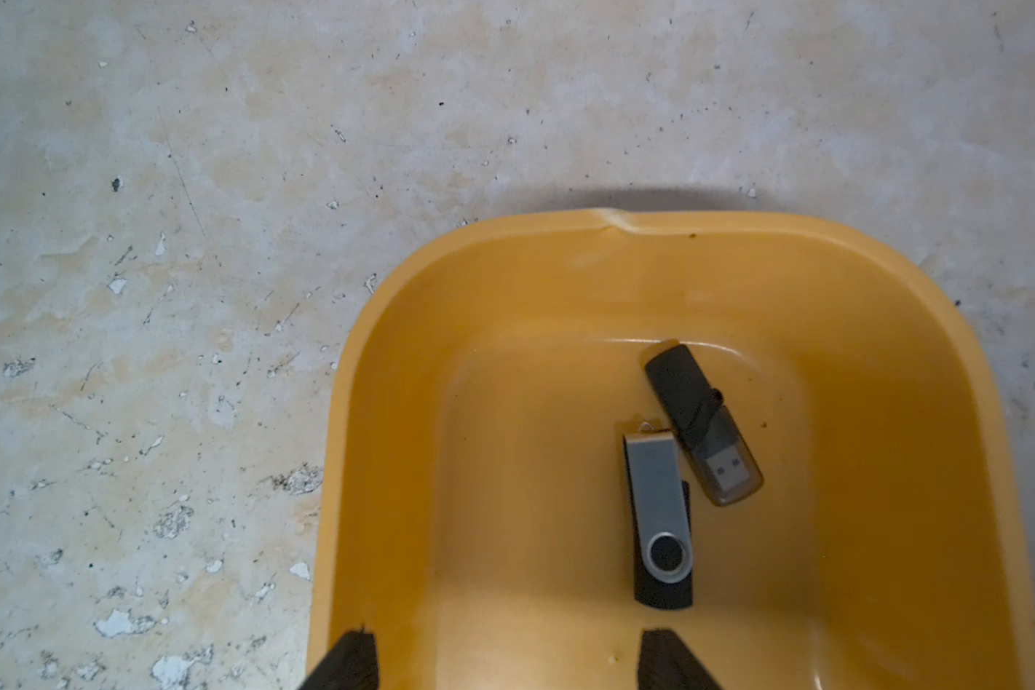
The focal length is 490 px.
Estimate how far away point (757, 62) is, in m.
0.206
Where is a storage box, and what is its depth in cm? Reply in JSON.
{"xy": [905, 497], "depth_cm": 13.6}
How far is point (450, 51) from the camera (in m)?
0.218
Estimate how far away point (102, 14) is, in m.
0.237
